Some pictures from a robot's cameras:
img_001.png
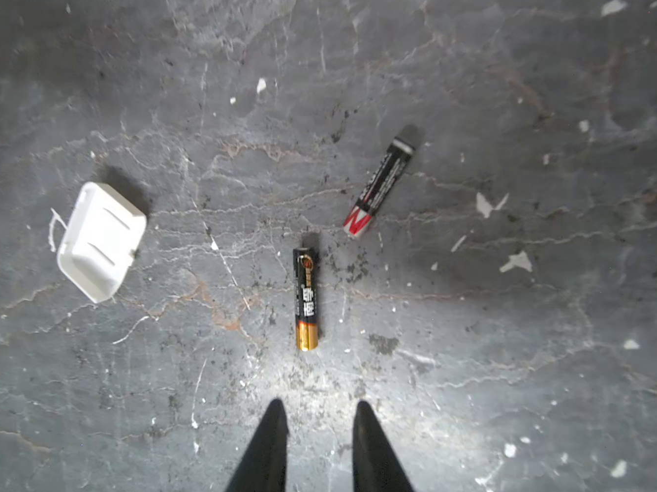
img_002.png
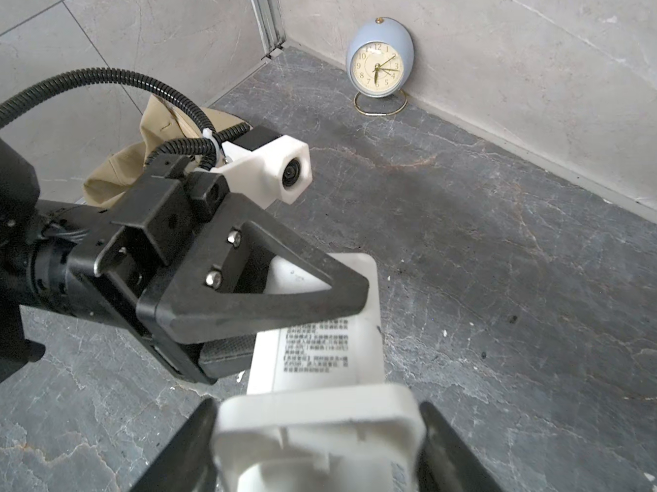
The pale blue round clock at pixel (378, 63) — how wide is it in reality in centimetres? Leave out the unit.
8.7
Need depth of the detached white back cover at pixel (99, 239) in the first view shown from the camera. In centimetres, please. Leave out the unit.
18.6
